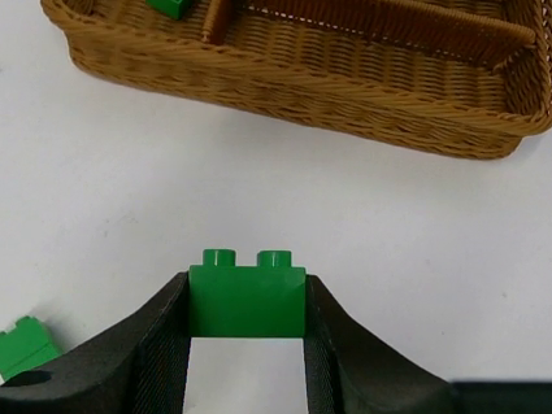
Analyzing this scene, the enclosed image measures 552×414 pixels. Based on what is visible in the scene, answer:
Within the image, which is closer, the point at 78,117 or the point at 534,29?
the point at 78,117

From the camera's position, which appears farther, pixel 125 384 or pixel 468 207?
pixel 468 207

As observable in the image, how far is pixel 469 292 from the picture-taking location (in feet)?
1.231

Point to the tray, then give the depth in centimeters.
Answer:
(412,123), 39.2 centimeters

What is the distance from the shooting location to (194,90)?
401 mm

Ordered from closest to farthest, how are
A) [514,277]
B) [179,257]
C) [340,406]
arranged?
[340,406], [179,257], [514,277]

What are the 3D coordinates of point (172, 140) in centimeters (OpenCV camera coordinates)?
(-8.0, -5.1, 39.4)

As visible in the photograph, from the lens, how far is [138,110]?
0.401 meters

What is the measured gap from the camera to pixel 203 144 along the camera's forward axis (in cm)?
39.6

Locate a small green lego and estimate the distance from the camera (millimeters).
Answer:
(250,293), 134 millimeters

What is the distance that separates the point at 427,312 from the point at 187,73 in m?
0.249

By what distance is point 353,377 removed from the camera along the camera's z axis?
0.251 ft

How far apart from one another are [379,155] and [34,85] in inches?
11.02

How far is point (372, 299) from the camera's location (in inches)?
14.27

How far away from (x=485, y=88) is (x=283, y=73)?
0.661ft

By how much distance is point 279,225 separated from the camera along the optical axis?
1.237 feet

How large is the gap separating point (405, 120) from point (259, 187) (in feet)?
0.401

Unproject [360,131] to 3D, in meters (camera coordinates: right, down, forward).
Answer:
(0.068, -0.060, 0.412)

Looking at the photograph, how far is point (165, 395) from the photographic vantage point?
103 millimetres

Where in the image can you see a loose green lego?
[21, 347]
